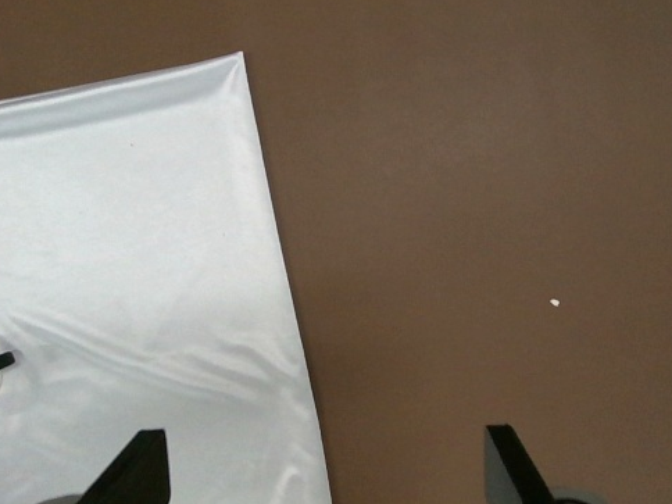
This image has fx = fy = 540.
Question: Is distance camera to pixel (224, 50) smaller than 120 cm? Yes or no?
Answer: Yes

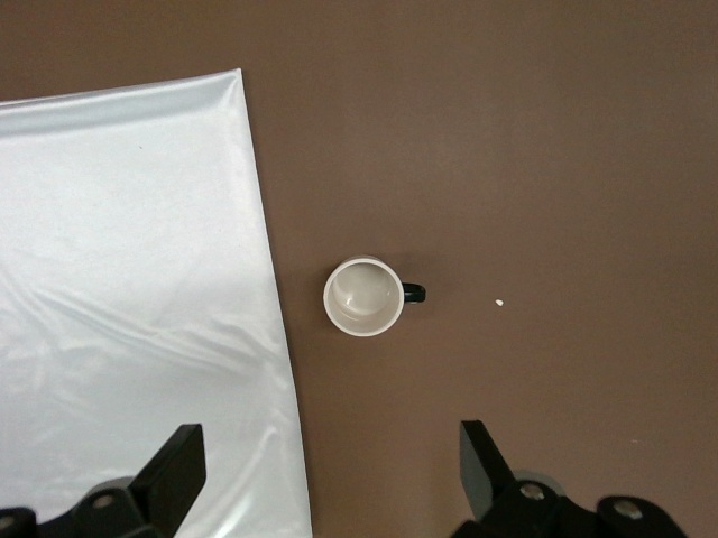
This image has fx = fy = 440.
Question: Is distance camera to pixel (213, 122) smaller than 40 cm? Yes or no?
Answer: No

